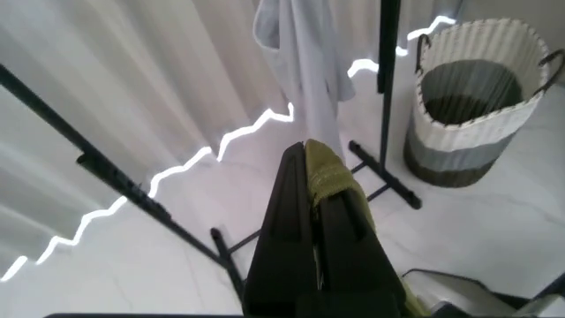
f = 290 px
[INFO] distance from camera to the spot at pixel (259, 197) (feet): 4.1
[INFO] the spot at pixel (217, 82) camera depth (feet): 4.2
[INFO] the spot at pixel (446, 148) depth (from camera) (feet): 2.7
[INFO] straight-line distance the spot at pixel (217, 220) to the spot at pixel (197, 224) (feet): 0.3
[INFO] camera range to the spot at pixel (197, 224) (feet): 4.1
